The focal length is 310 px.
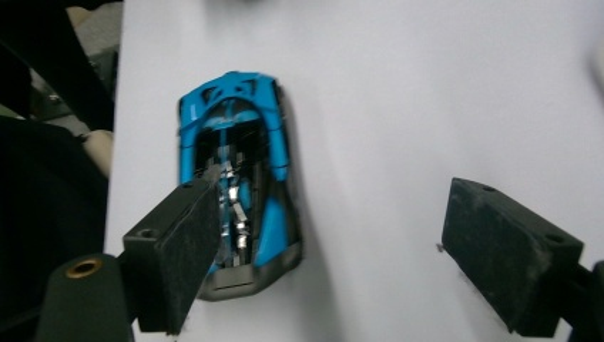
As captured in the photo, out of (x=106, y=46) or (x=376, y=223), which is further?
(x=106, y=46)

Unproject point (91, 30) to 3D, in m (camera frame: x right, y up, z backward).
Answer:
(-0.964, 0.645, -1.412)

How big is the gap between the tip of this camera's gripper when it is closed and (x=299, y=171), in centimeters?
8.0

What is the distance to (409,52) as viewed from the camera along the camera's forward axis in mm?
226

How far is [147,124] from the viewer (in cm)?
22.6

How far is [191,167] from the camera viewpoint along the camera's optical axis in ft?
0.573

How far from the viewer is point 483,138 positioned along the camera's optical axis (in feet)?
0.612

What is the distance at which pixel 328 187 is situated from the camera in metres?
0.184

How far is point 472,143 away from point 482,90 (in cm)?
4.3

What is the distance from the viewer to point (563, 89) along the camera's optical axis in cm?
19.5

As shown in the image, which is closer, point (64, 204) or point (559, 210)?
point (559, 210)

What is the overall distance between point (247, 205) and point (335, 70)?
0.417 ft

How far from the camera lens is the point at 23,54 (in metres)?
0.386

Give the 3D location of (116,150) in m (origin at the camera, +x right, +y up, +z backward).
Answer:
(-0.132, 0.015, -0.219)

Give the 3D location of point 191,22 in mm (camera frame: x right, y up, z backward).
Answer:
(-98, 133, -275)

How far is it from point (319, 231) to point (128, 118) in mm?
168

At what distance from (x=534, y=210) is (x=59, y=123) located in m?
1.434

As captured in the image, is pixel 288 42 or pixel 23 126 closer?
pixel 288 42

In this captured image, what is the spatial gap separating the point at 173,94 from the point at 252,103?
3.27 inches

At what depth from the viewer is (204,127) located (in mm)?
187

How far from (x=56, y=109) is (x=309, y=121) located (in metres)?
1.363

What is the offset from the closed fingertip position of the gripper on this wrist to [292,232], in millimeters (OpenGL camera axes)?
(-13, -23, -37)

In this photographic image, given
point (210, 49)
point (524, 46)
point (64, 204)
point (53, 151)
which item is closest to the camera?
point (524, 46)

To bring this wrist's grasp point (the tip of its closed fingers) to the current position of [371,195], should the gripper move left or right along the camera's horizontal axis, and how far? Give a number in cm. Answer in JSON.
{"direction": "right", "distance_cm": 3.1}

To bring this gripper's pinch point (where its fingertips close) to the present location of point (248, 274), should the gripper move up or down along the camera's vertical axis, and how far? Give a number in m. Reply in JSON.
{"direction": "down", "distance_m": 0.039}

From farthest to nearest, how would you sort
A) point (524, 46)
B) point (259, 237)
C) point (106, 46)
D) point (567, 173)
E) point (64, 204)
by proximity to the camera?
1. point (106, 46)
2. point (64, 204)
3. point (524, 46)
4. point (567, 173)
5. point (259, 237)

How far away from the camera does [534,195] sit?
0.167 metres
